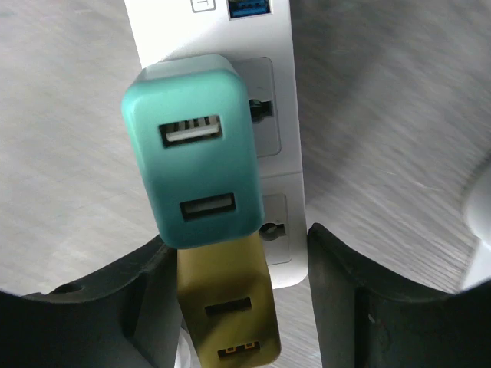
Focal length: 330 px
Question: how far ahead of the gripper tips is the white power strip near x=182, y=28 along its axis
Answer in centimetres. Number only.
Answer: 1.0

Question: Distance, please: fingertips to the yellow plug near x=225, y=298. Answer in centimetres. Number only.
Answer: 5.7

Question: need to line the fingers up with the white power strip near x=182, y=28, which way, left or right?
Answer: left

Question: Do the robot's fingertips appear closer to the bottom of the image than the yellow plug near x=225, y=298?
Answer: No.

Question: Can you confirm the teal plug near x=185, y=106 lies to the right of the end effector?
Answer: No.

